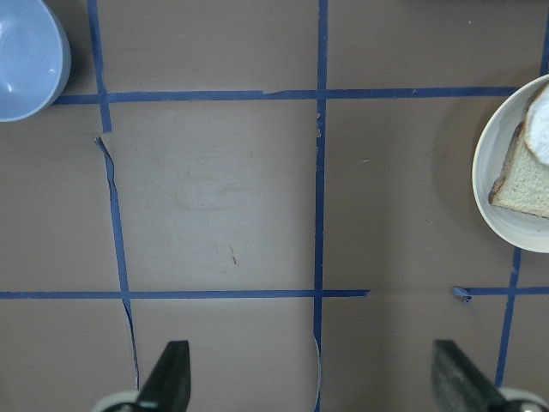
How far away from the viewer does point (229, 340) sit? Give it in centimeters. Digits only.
51.1
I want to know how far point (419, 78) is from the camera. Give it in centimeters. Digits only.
43.1
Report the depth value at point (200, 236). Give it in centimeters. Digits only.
47.7
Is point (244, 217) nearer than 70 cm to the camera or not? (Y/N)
Y
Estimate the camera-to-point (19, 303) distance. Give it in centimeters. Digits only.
50.1
